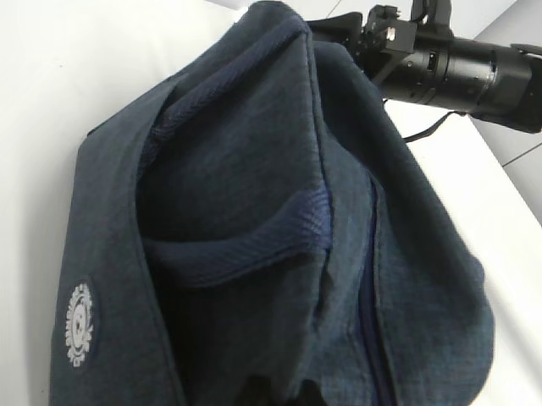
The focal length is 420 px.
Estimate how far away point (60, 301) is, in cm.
21.3
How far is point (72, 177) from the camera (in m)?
0.286
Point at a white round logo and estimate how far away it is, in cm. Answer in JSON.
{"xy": [80, 327], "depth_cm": 18.3}
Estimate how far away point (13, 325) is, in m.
0.220
